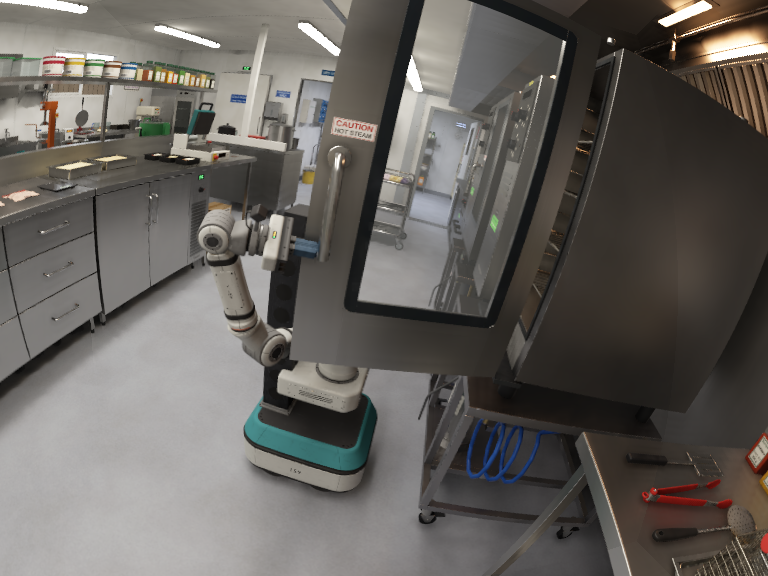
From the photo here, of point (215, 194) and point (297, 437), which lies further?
point (215, 194)

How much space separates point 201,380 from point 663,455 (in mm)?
1985

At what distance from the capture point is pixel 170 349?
1.931 m

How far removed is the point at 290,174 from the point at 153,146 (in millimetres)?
2127

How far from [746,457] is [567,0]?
1546 mm

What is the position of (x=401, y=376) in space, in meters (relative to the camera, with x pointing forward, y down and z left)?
(2.247, 0.542, -0.107)

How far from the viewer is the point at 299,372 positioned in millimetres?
1308

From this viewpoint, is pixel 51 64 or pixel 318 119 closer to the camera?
pixel 51 64

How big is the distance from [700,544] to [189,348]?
7.743 ft

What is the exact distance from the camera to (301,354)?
87.6 centimetres

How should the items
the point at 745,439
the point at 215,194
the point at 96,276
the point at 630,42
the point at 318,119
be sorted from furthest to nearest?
the point at 318,119 → the point at 215,194 → the point at 96,276 → the point at 630,42 → the point at 745,439

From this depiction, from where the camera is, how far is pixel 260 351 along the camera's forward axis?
89.1 centimetres

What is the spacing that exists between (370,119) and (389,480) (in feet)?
4.733

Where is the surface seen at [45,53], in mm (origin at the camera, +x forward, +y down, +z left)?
(2841, -3180, 4590)

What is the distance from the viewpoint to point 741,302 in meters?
0.788

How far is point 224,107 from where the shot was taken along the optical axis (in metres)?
5.944

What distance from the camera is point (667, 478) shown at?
555mm

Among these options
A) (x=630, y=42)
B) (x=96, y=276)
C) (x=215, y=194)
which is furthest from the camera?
(x=215, y=194)

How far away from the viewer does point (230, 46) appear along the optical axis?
525.0 centimetres

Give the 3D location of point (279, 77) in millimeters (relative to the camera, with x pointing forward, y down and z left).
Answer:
(5720, -3719, 1846)

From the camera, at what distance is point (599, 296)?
2.834ft

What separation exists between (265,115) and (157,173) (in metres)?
4.544
